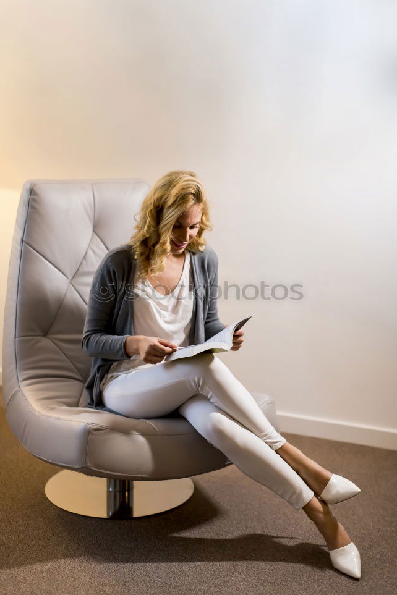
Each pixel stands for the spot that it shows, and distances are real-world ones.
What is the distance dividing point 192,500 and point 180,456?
1.44 feet

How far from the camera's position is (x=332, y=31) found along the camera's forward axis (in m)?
2.23

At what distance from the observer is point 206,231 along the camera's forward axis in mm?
2565

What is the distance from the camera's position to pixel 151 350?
154 centimetres

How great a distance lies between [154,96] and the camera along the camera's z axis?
2.49 m

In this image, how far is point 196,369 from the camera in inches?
59.8

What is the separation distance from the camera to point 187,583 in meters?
1.45

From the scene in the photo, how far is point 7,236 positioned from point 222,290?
3.67 ft

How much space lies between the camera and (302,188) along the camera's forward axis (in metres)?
2.38

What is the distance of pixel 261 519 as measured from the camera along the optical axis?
1.77m

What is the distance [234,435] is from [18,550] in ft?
2.05

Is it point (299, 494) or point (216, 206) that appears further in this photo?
point (216, 206)

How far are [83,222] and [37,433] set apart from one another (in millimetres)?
710

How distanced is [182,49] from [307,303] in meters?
1.12

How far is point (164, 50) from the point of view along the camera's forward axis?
2.42 meters

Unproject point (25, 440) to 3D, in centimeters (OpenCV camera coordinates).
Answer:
(-46, 38, 162)

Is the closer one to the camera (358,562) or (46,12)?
(358,562)

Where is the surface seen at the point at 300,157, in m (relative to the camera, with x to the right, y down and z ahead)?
(0.40, -0.55, 2.37)

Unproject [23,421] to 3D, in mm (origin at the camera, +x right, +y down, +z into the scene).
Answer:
(-472, 334, 1637)

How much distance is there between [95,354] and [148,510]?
1.65 ft

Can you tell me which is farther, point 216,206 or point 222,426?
point 216,206
